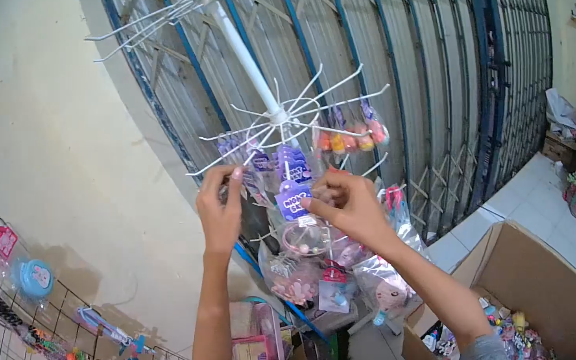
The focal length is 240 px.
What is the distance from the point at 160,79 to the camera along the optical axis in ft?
2.046

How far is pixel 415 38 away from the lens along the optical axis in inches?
28.18

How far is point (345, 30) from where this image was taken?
652mm

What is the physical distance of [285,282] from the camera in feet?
1.709

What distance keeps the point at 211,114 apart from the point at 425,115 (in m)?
0.843

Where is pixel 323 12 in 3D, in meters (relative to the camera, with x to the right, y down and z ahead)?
(0.109, -0.544, 0.643)

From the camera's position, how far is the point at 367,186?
0.252 meters

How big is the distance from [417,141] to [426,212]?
1.561 feet

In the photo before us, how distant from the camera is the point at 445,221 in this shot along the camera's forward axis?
1.349 meters

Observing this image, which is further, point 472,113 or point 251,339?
point 472,113

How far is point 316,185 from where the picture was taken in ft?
0.905

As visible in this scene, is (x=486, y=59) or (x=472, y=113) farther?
(x=472, y=113)

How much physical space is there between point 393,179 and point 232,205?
0.987 meters

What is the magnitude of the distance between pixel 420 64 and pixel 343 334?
147.8 centimetres

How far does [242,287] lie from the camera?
0.861 m

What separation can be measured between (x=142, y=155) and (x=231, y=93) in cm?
34.4

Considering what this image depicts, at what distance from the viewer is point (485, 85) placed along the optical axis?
33.99 inches

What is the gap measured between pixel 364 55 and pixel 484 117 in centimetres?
87.7

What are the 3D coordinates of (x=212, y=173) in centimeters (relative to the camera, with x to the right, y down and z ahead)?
(-8.9, -0.8, 28.0)

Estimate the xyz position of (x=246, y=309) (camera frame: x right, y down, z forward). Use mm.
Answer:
(-151, 457, 761)

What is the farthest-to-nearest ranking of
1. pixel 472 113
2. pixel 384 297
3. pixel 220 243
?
pixel 472 113 → pixel 384 297 → pixel 220 243

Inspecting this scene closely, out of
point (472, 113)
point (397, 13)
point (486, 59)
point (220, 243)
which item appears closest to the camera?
point (220, 243)

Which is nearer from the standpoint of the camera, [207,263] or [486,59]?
[207,263]
